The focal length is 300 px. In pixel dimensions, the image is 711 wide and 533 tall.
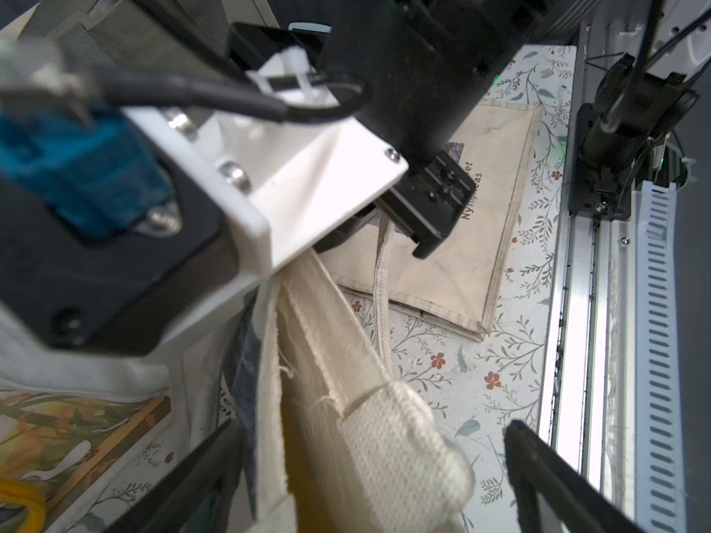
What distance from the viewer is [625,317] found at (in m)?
0.334

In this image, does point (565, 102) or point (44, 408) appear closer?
point (44, 408)

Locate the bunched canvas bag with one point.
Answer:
(328, 351)

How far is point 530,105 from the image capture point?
0.485 meters

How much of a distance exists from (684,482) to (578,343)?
0.455 ft

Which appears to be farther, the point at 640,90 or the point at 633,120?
the point at 633,120

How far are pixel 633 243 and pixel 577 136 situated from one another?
17.8 centimetres

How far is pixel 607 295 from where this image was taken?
34.6 centimetres

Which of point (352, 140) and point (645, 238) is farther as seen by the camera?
point (645, 238)

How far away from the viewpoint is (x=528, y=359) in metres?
0.339

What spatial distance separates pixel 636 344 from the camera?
1.053 feet

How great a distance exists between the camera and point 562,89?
489 millimetres

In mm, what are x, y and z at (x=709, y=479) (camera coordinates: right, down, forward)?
(336, 189, 264)

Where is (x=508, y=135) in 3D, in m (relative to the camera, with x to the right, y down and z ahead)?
(0.247, -0.198, 0.469)

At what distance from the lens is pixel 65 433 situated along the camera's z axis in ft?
1.051

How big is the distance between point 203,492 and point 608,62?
2.426 ft

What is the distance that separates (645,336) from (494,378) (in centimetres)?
17.5

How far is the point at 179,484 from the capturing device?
0.070 m
